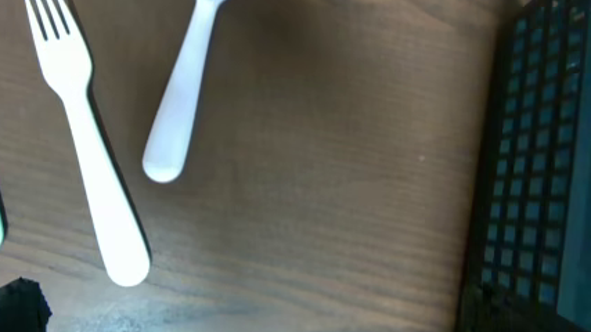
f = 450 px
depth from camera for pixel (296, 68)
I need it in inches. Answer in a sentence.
Pixel (296, 68) is at a depth of 10.4 in.
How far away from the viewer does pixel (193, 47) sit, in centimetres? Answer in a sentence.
Pixel (193, 47) has a depth from the camera of 24.8 cm.
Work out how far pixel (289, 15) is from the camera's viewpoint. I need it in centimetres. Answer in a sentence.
Seen from the camera, pixel (289, 15) lies at a depth of 26.6 cm.
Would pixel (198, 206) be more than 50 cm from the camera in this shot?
No.
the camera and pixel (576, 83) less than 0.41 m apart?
Yes.
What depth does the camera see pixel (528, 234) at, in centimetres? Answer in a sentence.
The z-distance from the camera to pixel (528, 234) is 23.1 cm.
